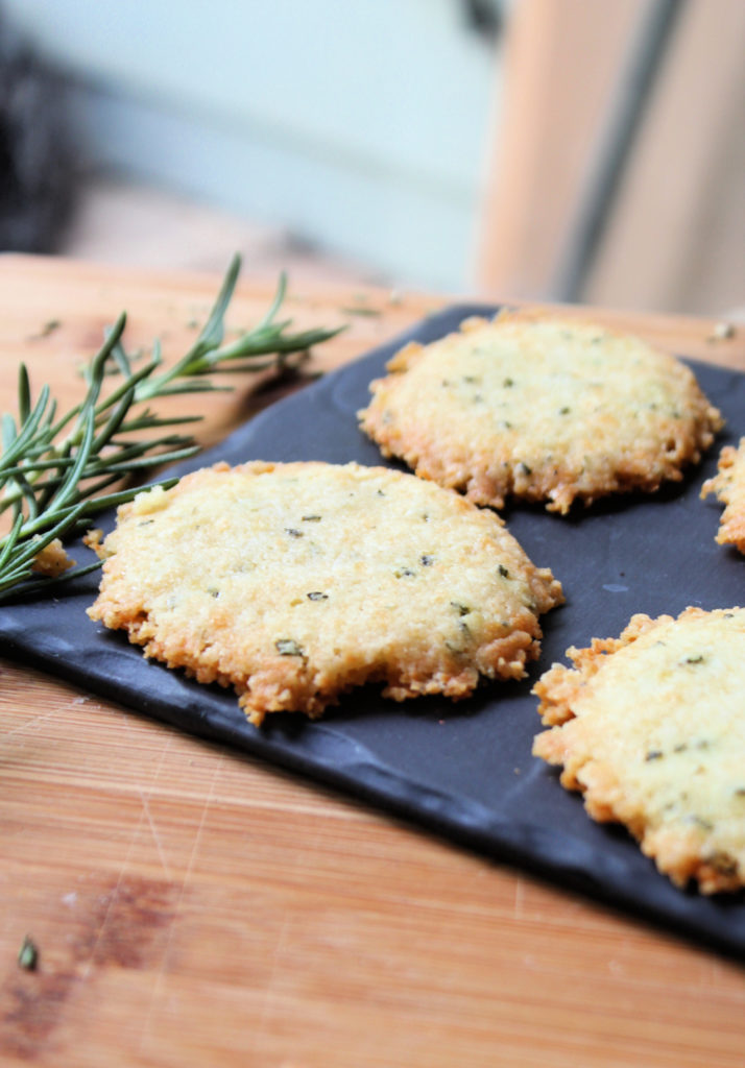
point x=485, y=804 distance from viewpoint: 20.0 cm
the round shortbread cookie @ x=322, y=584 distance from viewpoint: 22.2 cm
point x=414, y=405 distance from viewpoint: 26.5 cm
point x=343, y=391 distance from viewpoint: 28.4 cm
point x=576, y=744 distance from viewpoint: 20.3 cm
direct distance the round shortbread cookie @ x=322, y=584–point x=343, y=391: 7.0 cm
